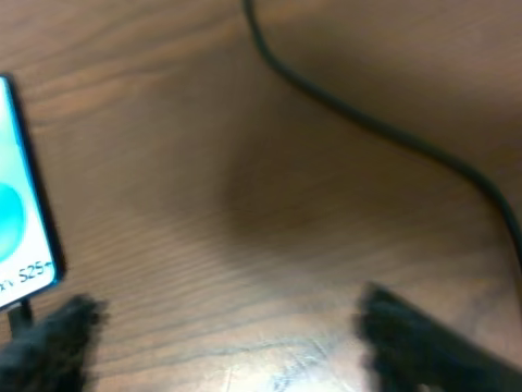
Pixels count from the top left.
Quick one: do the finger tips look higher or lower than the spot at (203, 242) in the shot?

lower

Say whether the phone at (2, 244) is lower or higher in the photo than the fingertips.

higher

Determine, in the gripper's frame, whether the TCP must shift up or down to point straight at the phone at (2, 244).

down

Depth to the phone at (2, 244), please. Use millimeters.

~223 mm

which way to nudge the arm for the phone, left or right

left

